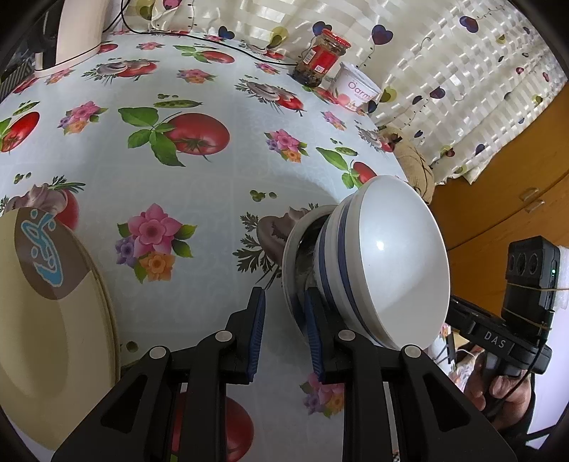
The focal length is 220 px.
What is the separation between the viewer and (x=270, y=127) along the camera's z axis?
24.3cm

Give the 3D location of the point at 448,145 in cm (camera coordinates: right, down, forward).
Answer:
(68.7, -38.9, 65.4)

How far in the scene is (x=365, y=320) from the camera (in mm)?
93

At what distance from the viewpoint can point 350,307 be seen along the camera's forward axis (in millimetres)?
94

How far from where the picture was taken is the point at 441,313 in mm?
121

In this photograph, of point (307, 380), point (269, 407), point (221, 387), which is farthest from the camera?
point (307, 380)

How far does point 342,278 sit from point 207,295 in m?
0.089

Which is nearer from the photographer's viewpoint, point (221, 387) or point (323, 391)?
point (221, 387)

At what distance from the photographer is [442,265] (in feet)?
0.449

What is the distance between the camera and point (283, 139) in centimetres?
24.3

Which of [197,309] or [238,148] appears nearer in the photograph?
[197,309]

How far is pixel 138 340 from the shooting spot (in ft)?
0.333

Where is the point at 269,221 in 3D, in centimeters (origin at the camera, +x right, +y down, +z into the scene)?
(-1.1, -1.4, 18.3)

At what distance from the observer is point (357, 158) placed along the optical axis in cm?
31.6

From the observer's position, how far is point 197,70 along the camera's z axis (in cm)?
23.5

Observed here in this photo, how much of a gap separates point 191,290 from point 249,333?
0.068 metres

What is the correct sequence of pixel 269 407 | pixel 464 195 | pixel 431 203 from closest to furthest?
pixel 269 407 → pixel 464 195 → pixel 431 203

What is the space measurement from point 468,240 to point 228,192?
3.310ft

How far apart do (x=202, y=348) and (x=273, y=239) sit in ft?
0.384

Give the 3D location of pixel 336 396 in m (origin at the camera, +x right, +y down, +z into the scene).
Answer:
(0.045, 0.131, 0.144)

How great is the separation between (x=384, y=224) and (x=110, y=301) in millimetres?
189

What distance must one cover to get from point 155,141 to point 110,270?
120 mm

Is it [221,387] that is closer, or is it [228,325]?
[221,387]
